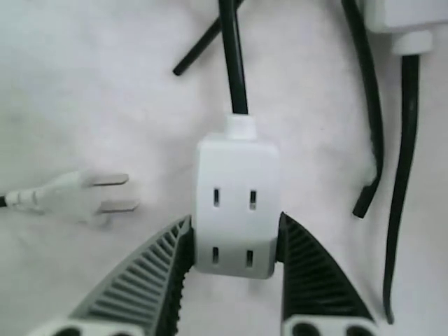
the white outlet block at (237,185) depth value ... 100 mm.
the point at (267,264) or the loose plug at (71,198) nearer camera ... The point at (267,264).
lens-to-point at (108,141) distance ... 127 mm.
